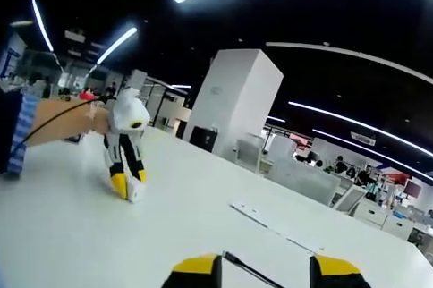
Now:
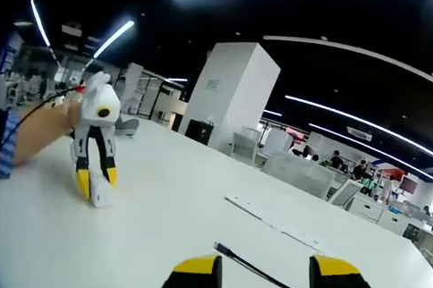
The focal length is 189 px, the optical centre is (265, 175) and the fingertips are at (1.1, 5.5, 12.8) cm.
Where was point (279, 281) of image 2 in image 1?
[283, 286]
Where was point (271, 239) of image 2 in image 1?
[277, 246]
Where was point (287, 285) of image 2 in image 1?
out of view
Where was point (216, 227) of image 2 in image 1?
[220, 235]
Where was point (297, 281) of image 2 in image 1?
[300, 286]
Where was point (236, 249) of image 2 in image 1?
[242, 257]
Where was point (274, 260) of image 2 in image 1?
[279, 267]
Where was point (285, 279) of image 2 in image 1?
[289, 284]
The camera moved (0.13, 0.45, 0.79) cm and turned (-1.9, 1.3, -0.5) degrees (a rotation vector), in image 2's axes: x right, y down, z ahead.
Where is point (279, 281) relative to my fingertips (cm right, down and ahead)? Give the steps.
In image 1: (283, 286)
Lens distortion: too large to triangulate
Estimated depth ≈ 23.9 cm
Right of the camera ≈ 2.1 cm
Down from the camera ≈ 15.1 cm
From the fingertips = (right, down, depth) − fingertips = (2.1, 15.1, 23.9) − (1.1, 5.5, 12.8) = (1.0, 9.6, 11.1) cm
Is that point where the fingertips would close? no
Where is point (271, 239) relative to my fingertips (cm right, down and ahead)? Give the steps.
In image 1: (277, 246)
Lens distortion: small
With the camera's turn undone = (277, 246) rotated by (1.9, -1.3, 0.5) degrees = (272, 239)
Shift in x = 272 − 271 = 1 px, too small to triangulate
Estimated depth ≈ 36.0 cm
Right of the camera ≈ 1.3 cm
Down from the camera ≈ 12.6 cm
From the fingertips = (right, down, depth) − fingertips = (1.3, 12.6, 36.0) − (1.1, 5.5, 12.8) = (0.2, 7.1, 23.2) cm
Is that point where the fingertips would close? no
